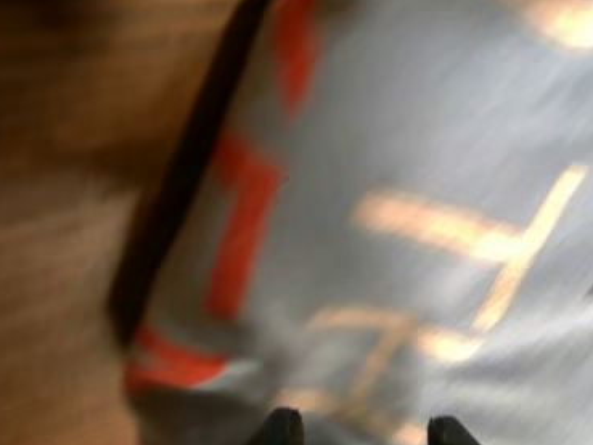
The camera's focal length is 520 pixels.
- I'd like the distance from the camera to the point at (283,251).
- I'd say 10.1 centimetres.
- How far is the point at (47,270) from where the picture was taken?
- Depth: 10.1 centimetres.
- Looking at this photo, what's the depth of the point at (415,243)?
- The camera is 10.6 centimetres from the point at (415,243).
- Which is further into the scene, the point at (164,298) or the point at (106,97)?
- I'd go with the point at (164,298).
